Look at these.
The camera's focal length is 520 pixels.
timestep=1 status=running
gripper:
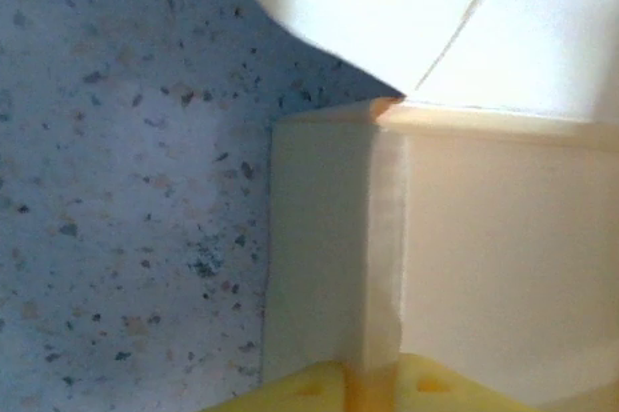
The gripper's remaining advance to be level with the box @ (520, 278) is 6.1 centimetres.
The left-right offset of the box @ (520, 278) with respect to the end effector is 4.6 centimetres right.
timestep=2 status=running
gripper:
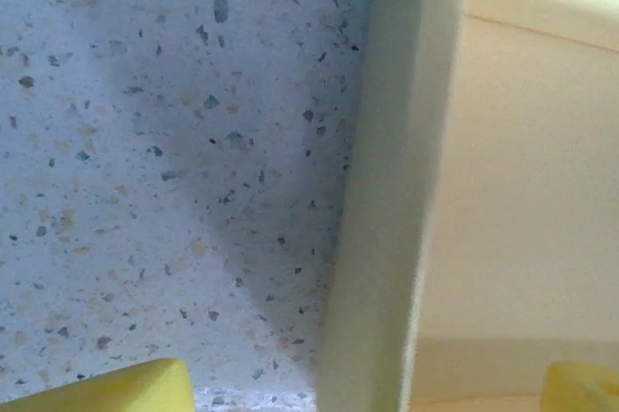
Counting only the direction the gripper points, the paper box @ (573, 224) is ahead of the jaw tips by 6.1 centimetres.
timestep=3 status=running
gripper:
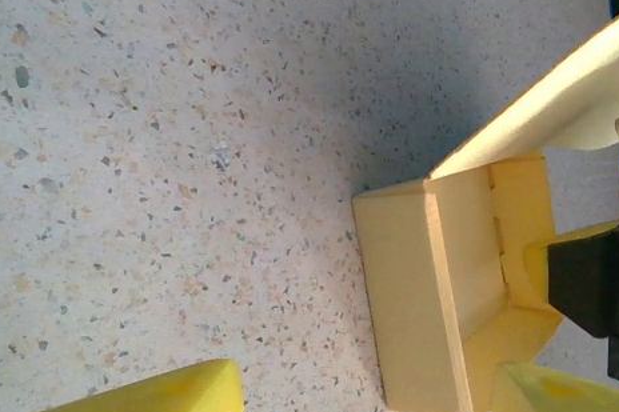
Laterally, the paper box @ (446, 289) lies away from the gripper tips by 3.2 centimetres right.
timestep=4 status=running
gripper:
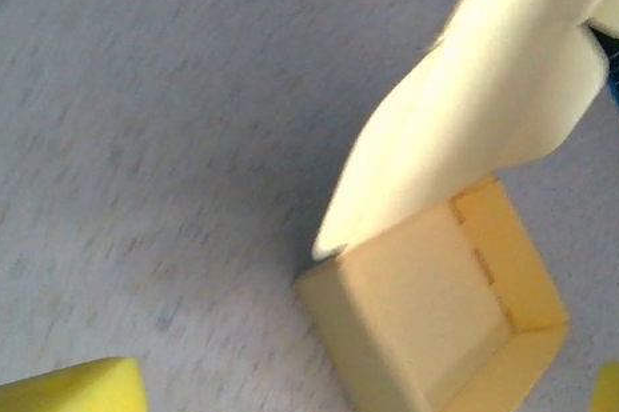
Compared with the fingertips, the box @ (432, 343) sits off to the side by 3.8 centimetres right.
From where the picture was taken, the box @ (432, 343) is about 29.5 centimetres away.
